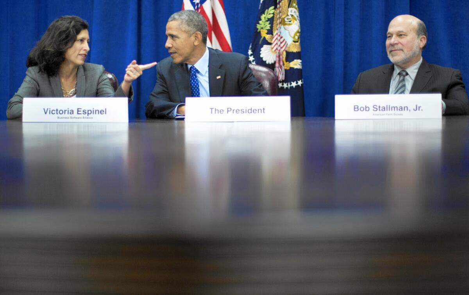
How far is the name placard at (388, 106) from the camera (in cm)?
361.4
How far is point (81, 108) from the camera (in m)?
3.61
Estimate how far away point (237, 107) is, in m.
3.55
